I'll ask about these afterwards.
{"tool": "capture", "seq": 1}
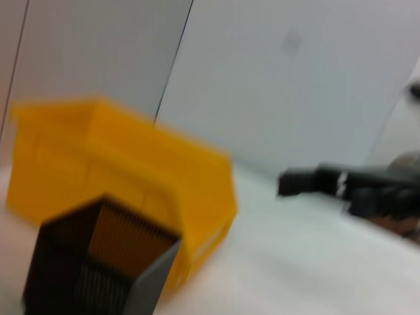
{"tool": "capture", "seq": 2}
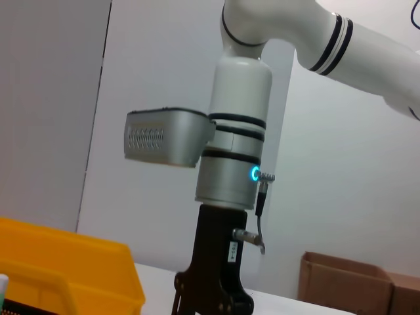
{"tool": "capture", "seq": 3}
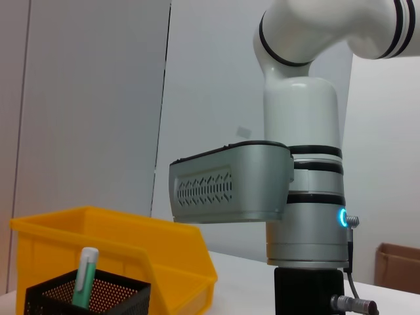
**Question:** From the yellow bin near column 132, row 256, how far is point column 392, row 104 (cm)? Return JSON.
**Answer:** {"answer_cm": 243}

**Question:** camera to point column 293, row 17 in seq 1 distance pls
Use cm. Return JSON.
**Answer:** {"answer_cm": 79}

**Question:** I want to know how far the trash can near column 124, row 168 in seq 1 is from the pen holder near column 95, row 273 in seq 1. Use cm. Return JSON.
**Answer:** {"answer_cm": 14}

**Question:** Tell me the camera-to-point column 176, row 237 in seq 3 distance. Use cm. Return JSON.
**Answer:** {"answer_cm": 53}

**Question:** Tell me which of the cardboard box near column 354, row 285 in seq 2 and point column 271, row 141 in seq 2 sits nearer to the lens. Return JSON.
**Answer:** {"answer": "point column 271, row 141 in seq 2"}

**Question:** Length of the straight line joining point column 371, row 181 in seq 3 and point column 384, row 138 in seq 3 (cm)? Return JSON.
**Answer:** {"answer_cm": 28}

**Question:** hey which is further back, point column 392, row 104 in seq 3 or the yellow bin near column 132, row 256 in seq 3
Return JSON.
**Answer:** {"answer": "point column 392, row 104 in seq 3"}

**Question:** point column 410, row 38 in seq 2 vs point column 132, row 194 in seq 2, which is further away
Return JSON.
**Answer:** {"answer": "point column 410, row 38 in seq 2"}

